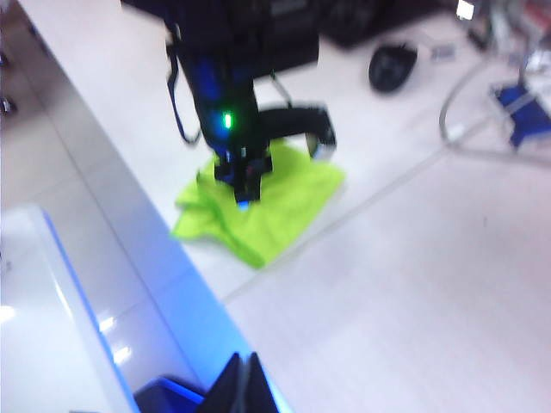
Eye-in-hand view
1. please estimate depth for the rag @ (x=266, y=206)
Around 456 mm
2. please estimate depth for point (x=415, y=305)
Around 401 mm
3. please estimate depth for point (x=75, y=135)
Around 1617 mm
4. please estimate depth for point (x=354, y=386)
Around 364 mm
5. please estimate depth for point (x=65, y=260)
Around 443 mm
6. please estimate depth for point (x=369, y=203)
Around 469 mm
